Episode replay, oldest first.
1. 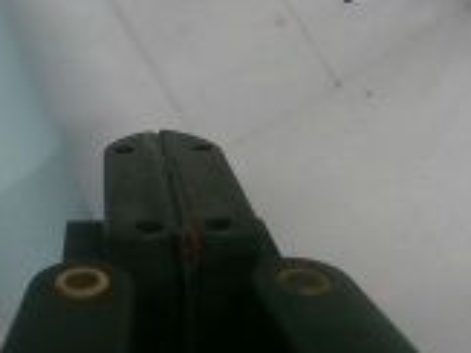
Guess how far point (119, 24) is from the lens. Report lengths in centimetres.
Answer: 13.4 centimetres
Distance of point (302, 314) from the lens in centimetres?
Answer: 7.4 centimetres
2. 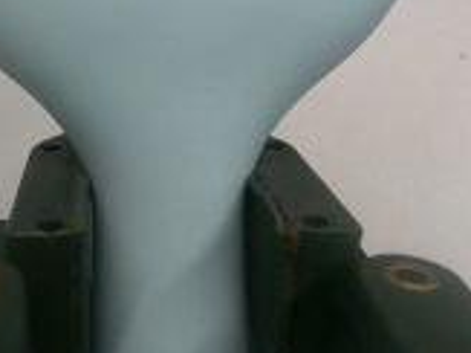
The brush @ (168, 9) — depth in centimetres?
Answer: 7.8 centimetres
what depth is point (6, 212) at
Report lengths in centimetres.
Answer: 17.6 centimetres
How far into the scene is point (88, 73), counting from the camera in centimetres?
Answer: 8.0 centimetres
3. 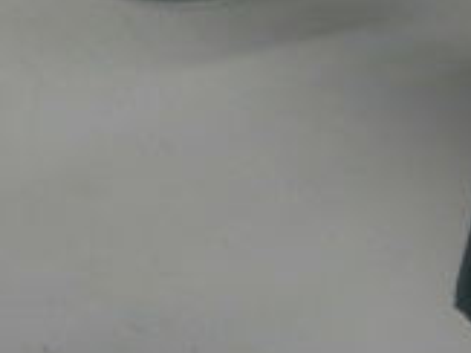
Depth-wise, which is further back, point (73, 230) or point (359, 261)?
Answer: point (359, 261)
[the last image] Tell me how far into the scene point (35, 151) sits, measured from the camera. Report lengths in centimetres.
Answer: 21.7 centimetres
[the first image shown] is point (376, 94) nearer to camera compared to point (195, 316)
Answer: no
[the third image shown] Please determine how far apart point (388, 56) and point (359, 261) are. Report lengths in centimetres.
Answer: 14.9 centimetres
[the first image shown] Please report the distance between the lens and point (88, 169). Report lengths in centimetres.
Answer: 13.1 centimetres
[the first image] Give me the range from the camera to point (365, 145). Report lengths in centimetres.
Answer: 13.7 centimetres
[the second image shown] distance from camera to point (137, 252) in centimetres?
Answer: 8.7 centimetres
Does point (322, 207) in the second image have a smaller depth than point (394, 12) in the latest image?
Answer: yes
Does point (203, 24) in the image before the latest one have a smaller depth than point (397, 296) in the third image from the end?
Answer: yes
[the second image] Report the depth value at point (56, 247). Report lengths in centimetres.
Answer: 7.4 centimetres
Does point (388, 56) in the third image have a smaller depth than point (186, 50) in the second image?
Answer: no
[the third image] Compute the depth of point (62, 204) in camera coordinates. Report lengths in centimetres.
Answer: 20.5 centimetres
